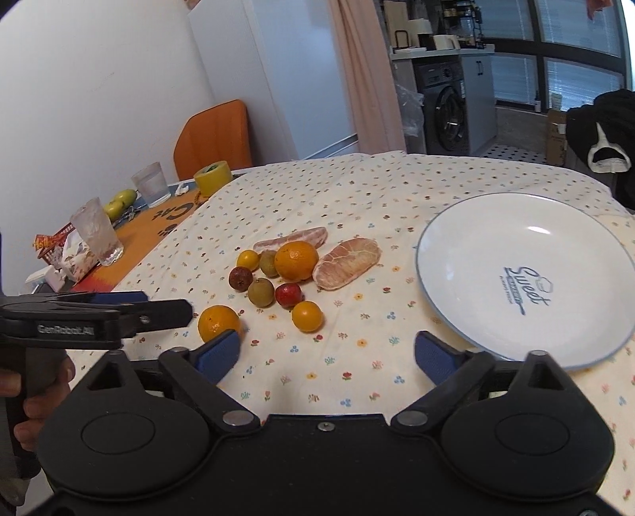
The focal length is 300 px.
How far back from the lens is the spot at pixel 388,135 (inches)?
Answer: 48.8 in.
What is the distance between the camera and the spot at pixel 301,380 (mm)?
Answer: 209 mm.
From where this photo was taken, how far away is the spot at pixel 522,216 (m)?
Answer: 0.257 m.
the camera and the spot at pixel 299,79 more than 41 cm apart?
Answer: Yes.
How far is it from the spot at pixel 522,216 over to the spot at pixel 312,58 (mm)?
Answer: 1035 mm.
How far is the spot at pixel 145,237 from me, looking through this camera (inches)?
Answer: 20.8 in.
